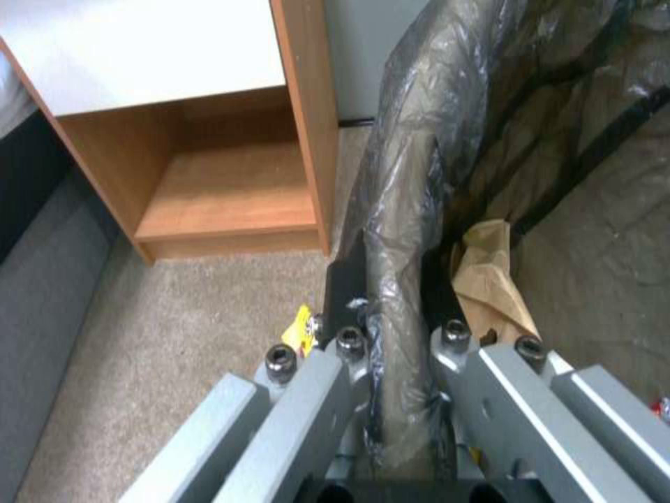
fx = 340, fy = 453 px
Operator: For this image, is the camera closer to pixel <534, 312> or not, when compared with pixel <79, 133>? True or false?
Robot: true
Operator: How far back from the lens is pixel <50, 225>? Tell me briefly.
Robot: Looking through the camera, pixel <50, 225> is about 58.9 cm away.
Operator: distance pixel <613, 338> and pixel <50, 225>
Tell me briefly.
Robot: Going straight from pixel <613, 338> to pixel <50, 225> covers 77.6 cm.
